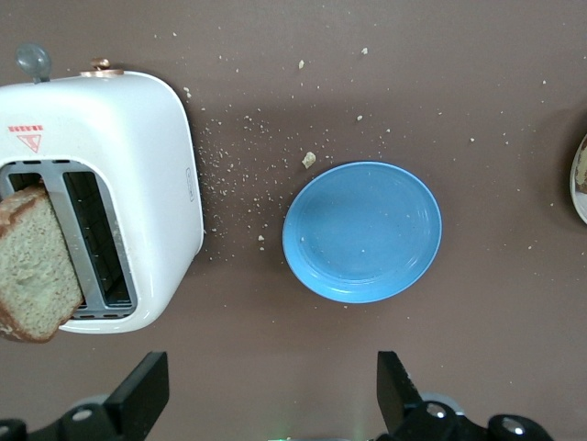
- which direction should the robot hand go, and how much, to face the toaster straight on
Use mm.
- Go 130 mm to the left and 118 mm up.
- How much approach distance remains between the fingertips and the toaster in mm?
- About 99 mm.
